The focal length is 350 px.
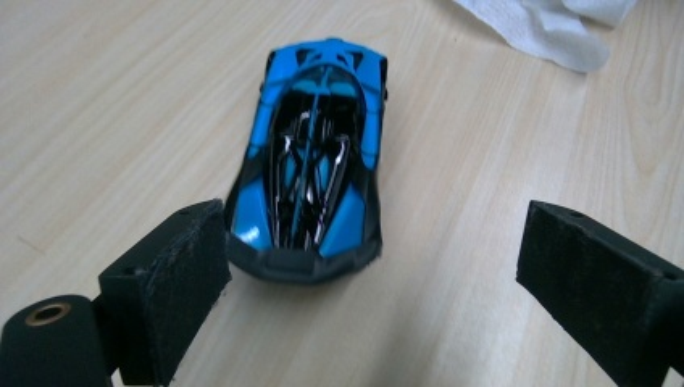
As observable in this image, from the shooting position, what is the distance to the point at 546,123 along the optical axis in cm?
19.7

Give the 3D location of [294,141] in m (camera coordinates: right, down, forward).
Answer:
(-0.022, -0.024, 0.159)

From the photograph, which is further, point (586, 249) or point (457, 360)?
point (457, 360)

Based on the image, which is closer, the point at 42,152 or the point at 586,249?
the point at 586,249

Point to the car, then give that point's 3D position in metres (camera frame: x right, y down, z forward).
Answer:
(312,173), at (-0.013, -0.009, 0.151)

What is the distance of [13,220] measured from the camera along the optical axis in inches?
7.00

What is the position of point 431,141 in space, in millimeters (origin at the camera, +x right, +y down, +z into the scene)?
(49, -29, 193)

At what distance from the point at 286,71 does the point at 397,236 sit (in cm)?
10.2

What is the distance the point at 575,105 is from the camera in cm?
20.2

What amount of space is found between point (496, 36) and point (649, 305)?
21.6cm

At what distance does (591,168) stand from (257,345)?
187 millimetres

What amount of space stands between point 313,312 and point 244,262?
0.133 feet

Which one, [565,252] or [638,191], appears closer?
[565,252]

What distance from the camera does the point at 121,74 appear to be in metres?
0.224

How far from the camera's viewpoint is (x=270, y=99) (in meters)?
0.175

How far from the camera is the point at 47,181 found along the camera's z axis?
18.8cm

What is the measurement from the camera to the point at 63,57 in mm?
233

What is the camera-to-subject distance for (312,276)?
13.0cm
